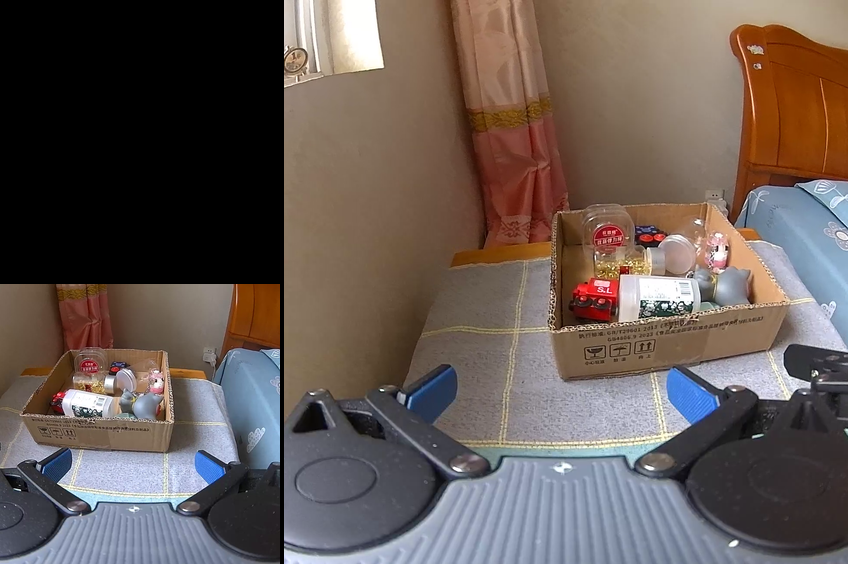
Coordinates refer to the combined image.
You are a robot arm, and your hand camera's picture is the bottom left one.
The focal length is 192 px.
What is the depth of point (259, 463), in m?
0.564
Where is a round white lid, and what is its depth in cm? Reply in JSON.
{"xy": [126, 380], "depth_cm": 39.7}
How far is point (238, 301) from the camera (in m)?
0.779
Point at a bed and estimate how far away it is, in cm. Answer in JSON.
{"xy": [277, 410], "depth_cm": 56.3}
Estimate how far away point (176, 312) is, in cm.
102.9
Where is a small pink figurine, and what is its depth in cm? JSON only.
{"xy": [157, 384], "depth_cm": 40.9}
